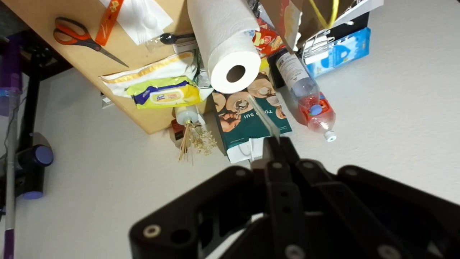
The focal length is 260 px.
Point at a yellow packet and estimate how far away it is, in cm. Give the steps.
Pixel: (165, 92)
Endpoints: (132, 96), (197, 89)
Apparent size = sqrt((197 - 132)^2 + (96 - 89)^2) = 65 px
Real size: about 20.6 cm
Depth = focal length * real size / apparent size = 260 * 20.6 / 65 = 82.4 cm
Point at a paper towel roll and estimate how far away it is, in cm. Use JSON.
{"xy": [222, 19], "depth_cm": 49.3}
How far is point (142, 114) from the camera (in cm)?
95.4
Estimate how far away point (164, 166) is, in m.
0.987
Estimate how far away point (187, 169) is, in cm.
95.6
